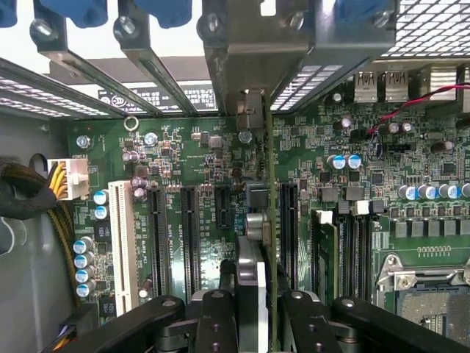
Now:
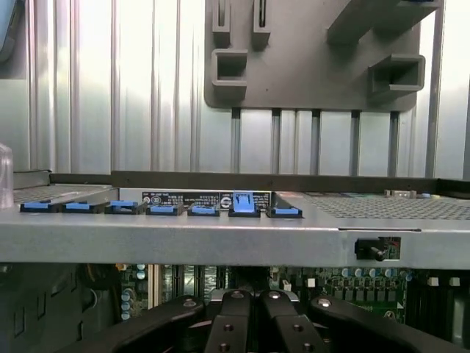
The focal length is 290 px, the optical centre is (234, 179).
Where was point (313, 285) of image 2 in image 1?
[365, 212]
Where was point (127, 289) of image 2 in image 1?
[83, 237]
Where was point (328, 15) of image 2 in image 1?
out of view
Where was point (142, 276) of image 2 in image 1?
[103, 214]
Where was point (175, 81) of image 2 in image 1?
out of view
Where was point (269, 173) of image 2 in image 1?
hidden
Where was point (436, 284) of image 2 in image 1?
out of view
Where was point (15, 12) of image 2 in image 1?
out of view
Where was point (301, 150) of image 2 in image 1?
hidden
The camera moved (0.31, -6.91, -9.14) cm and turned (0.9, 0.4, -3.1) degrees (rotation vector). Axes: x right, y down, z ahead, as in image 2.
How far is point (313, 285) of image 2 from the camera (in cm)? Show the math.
Same point in image 1: (365, 212)
Lens distortion: small
Without the rotation = (365, 212) rotated by (-0.9, -0.4, 3.1) degrees = (361, 223)
Parallax in y = 223 - 285 = -62 px
Pixels from centre = 223 - 179 = 44 px
Depth = (focal length * move down - pixels from centre * move ahead) / parallax = (290 * (-6.91) - 44 * (-9.14)) / (-62) = (-2003.9 - (-402.16)) / (-62) = -1601.74 / (-62) = 25.8 cm
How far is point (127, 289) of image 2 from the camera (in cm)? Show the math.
Same point in image 1: (83, 237)
Lens distortion: small
Without the rotation = (83, 237) rotated by (-0.9, -0.4, 3.1) degrees = (77, 234)
Parallax in y = 234 - 289 = -55 px
Pixels from centre = 234 - 179 = 55 px
Depth = (focal length * move down - pixels from centre * move ahead) / parallax = (290 * (-6.91) - 55 * (-9.14)) / (-55) = (-2003.9 - (-502.7)) / (-55) = -1501.2 / (-55) = 27.3 cm
